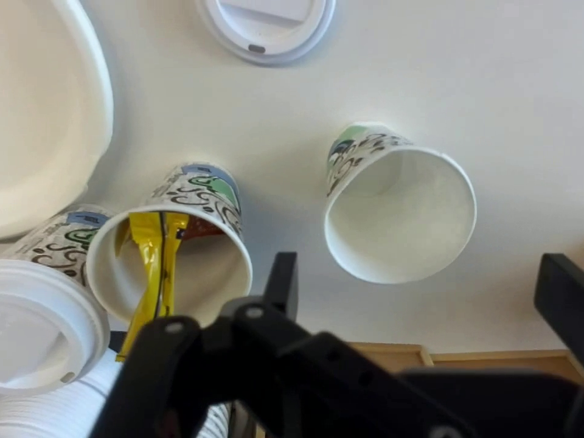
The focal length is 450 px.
**Question:** Please verify whether the lens is less than 27 inches from the surface at (84, 387).
**Answer:** Yes.

**Question:** The surface at (396, 303) to the glossy yellow packet at (154, 261), how far?
**Answer:** Roughly 9.9 inches.

**Question:** Estimate the camera's range to the glossy yellow packet at (154, 261).
**Answer:** Roughly 9.7 inches.

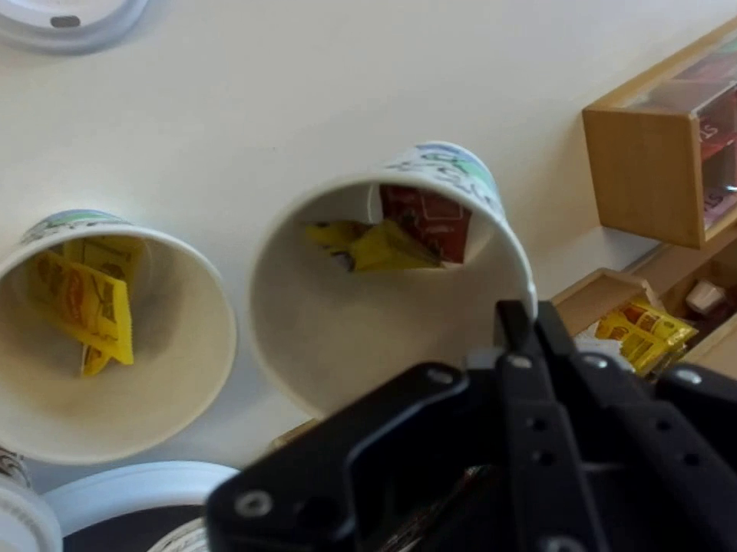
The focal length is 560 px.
**Question:** Please verify whether the lens is less than 19 inches from the surface at (64, 366).
**Answer:** Yes.

**Question:** The surface at (87, 435) to the surface at (620, 255), how far?
**Answer:** Roughly 18.3 inches.

**Question:** Estimate the camera's range to the surface at (730, 260).
**Answer:** Roughly 22.1 inches.

